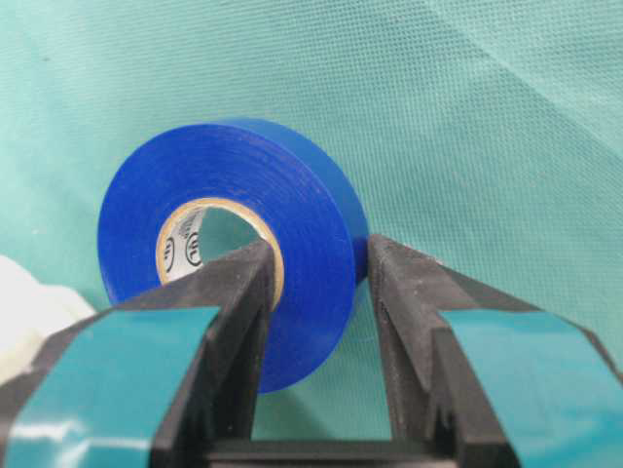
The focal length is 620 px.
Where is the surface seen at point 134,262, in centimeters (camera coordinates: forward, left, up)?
(15.8, 4.3, -0.8)

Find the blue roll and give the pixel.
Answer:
(233, 244)

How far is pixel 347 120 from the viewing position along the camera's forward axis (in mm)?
183

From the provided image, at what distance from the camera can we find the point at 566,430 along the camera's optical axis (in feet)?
0.24

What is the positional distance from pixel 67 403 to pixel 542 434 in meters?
0.06

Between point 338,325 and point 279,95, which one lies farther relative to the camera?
point 279,95

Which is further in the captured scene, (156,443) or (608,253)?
(608,253)

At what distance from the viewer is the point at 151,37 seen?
0.20 meters

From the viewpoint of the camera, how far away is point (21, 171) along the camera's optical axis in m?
0.24

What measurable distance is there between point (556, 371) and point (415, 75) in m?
0.11

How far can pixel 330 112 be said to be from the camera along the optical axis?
0.605 feet

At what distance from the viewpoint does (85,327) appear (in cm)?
9.6

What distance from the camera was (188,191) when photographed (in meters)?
0.15

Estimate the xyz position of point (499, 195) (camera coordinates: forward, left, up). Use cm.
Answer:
(17.0, -5.4, 0.9)

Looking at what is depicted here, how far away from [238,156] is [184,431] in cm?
7.6

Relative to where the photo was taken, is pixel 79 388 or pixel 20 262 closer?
pixel 79 388

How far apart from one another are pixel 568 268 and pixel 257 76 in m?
0.11

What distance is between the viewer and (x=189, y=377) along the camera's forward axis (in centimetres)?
8.2
